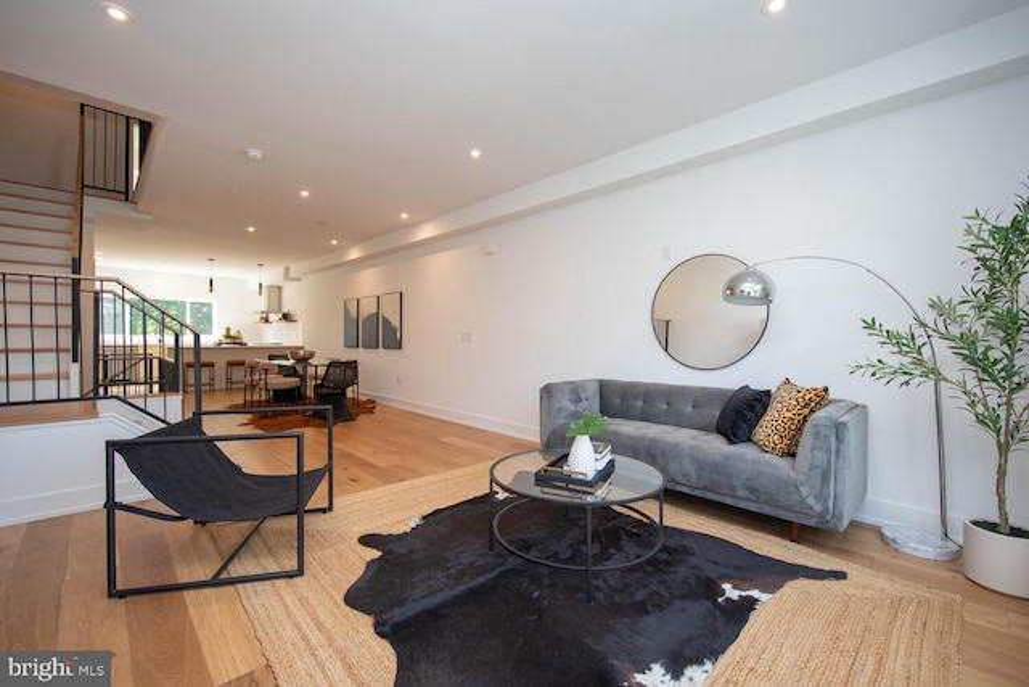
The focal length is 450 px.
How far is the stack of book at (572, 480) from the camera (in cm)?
218.6
